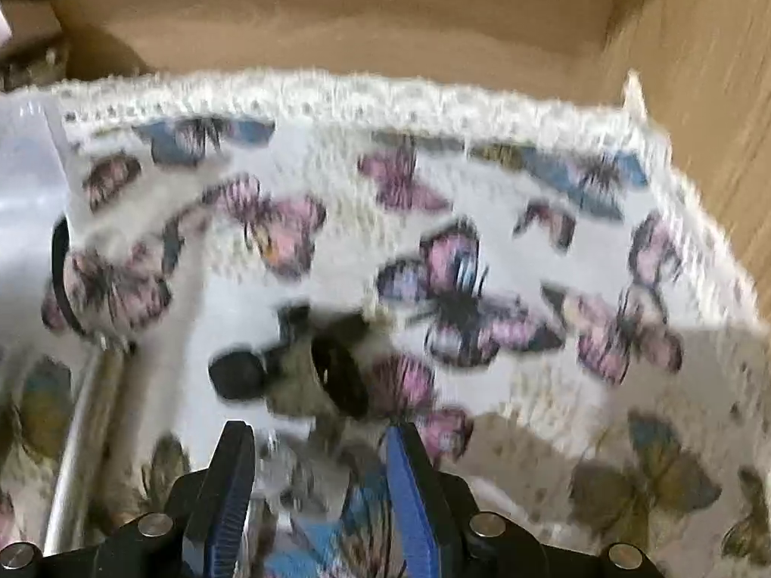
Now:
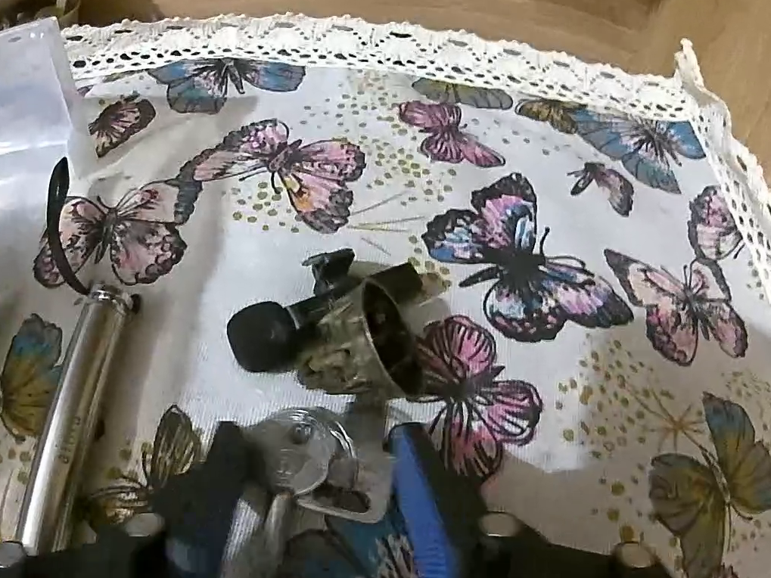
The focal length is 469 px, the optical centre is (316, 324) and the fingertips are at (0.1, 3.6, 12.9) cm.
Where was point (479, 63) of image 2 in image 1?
[434, 110]
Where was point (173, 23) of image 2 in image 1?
[155, 80]
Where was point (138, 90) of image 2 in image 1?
[125, 147]
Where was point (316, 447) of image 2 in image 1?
[281, 463]
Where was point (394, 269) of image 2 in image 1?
[345, 317]
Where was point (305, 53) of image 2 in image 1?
[275, 108]
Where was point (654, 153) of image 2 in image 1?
[599, 186]
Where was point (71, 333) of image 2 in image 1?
[79, 373]
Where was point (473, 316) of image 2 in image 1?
[414, 353]
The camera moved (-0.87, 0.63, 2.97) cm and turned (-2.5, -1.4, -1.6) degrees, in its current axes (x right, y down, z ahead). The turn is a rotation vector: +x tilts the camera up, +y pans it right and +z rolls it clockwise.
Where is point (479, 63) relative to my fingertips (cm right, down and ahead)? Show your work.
In image 1: (434, 110)
Lens distortion: too large to triangulate
Depth ≈ 21.9 cm
Right of the camera ≈ 9.0 cm
Down from the camera ≈ -14.4 cm
Offset = (right, down, depth) − fingertips = (9.0, -14.4, 21.9) − (0.1, 3.6, 12.9) = (8.9, -18.0, 9.0) cm
Would closing now pinch that exact spot? no
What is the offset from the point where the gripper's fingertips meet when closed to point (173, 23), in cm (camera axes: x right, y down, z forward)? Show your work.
In image 1: (155, 80)
Lens distortion: too large to triangulate
Depth ≈ 21.8 cm
Right of the camera ≈ -8.1 cm
Down from the camera ≈ -17.2 cm
Offset = (right, down, depth) − fingertips = (-8.1, -17.2, 21.8) − (0.1, 3.6, 12.9) = (-8.2, -20.8, 8.9) cm
Would closing now pinch that exact spot? no
